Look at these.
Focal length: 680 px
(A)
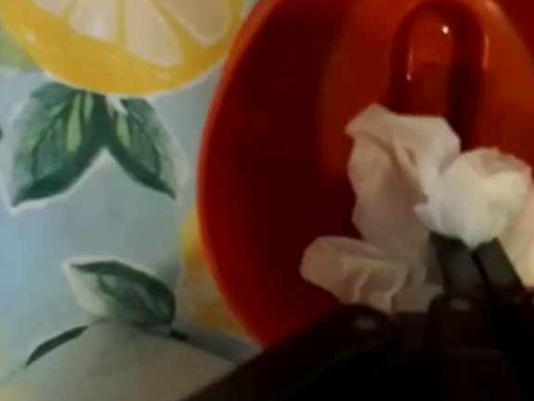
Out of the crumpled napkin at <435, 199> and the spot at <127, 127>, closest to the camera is the crumpled napkin at <435, 199>.
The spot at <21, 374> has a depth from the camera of 24.0 centimetres.
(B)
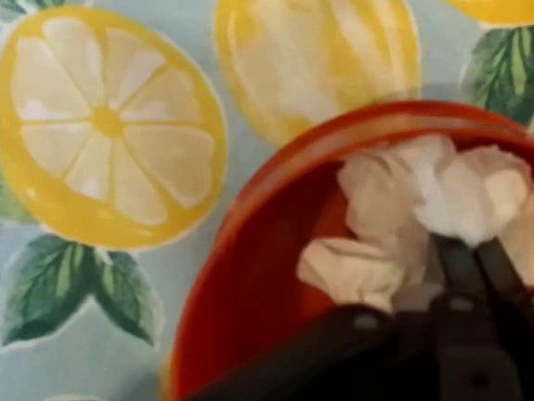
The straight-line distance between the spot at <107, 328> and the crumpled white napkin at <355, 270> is 10.6 centimetres.
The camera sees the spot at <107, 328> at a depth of 24.1 centimetres.
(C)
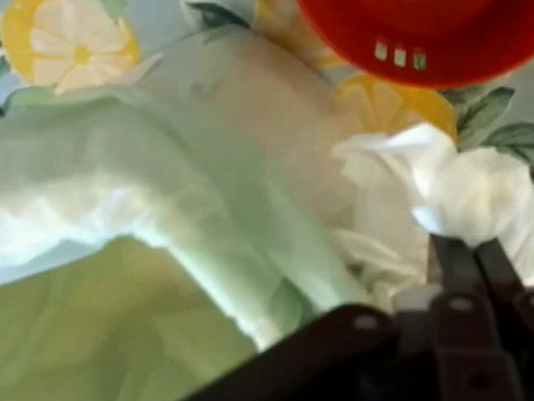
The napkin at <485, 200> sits 15.8 centimetres from the camera.
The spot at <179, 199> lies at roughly 16.5 centimetres from the camera.
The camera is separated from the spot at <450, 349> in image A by 10.3 centimetres.
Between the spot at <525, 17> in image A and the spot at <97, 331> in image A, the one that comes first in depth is the spot at <525, 17> in image A.
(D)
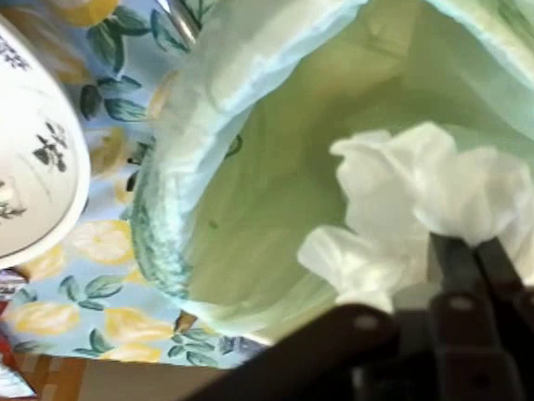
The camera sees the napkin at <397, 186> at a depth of 17.2 centimetres.
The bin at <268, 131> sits 52.8 centimetres from the camera.
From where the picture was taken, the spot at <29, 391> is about 89.7 centimetres away.
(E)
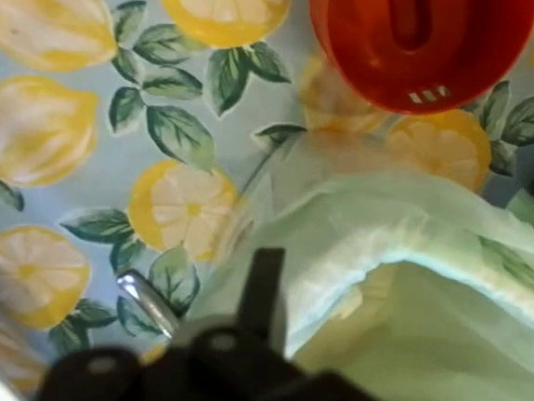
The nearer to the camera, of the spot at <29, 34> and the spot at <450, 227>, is the spot at <450, 227>.
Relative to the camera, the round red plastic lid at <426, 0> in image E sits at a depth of 41.1 centimetres.
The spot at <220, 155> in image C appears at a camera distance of 17.4 centimetres.
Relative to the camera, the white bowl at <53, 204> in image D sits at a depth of 61.4 centimetres.
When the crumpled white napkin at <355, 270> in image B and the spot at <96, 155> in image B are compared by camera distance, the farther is the spot at <96, 155> in image B.
